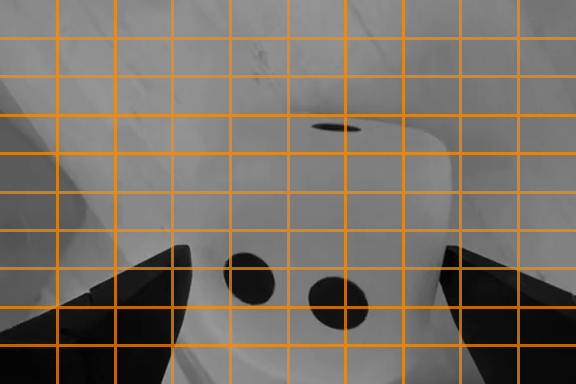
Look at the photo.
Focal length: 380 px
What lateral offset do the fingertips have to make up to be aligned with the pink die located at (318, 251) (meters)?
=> right by 0.003 metres
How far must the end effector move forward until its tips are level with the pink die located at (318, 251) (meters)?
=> ~0.009 metres
